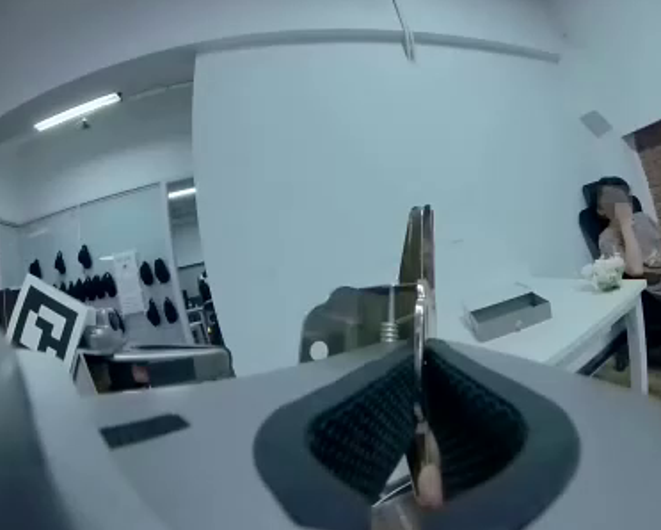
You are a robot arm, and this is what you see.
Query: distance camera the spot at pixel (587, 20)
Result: 792 mm.
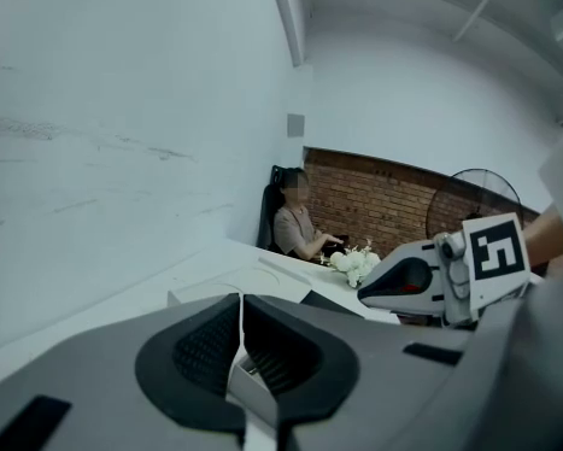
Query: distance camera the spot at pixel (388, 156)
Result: 1542 mm.
